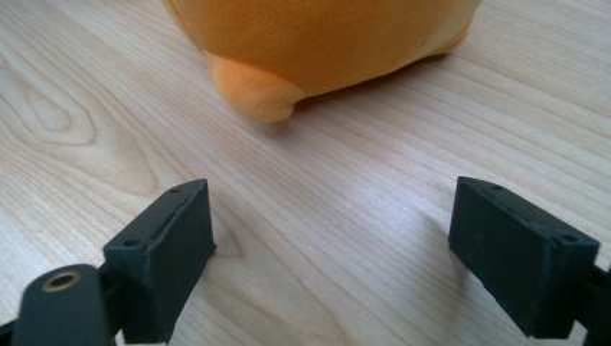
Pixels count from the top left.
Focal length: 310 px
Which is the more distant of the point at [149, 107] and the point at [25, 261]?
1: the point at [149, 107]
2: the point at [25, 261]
1: the point at [149, 107]
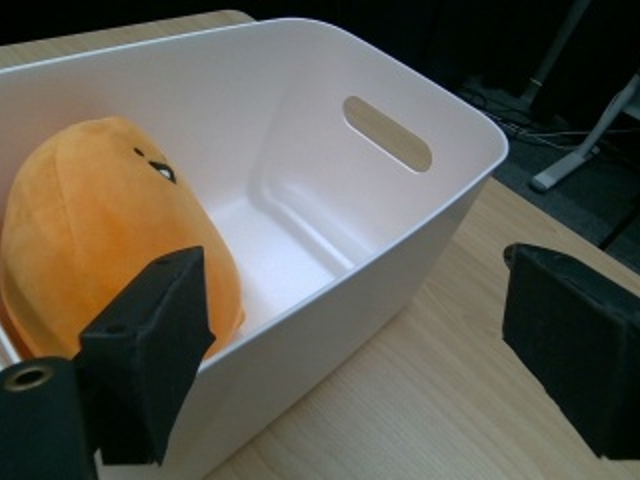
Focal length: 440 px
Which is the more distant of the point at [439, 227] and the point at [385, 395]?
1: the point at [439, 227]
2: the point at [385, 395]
2: the point at [385, 395]
